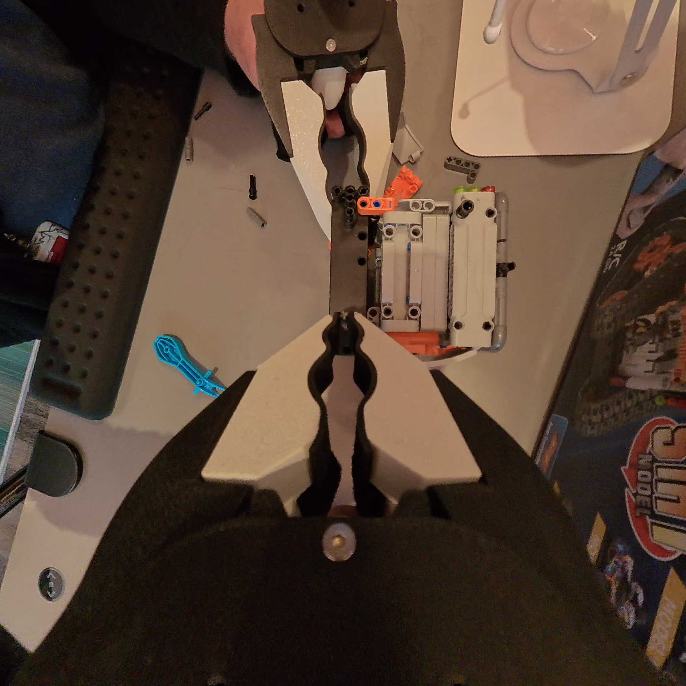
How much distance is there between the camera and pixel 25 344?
5.112 feet

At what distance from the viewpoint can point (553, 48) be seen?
0.244 metres

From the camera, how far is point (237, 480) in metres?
0.063

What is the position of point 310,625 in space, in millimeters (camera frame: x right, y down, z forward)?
(-5, 40, 41)

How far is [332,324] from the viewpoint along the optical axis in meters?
0.119

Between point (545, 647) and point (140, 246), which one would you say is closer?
point (545, 647)

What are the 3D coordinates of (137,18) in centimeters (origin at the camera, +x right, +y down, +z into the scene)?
(-19.1, -30.2, 26.8)

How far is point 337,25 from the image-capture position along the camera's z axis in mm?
172

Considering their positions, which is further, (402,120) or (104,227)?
(104,227)

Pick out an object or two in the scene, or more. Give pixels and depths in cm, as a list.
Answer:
- printed toy box (631, 334): 18.0 cm
- white board (556, 93): 24.9 cm

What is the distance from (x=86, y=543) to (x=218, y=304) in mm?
298

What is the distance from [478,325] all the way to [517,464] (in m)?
0.108

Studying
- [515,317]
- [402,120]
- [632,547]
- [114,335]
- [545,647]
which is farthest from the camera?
[114,335]

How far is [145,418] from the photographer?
30.9 cm

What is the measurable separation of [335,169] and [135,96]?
0.766ft

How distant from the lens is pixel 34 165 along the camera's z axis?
0.873ft

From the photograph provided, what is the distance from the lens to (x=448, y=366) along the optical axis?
0.259 metres

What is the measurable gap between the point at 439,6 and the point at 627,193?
0.247m
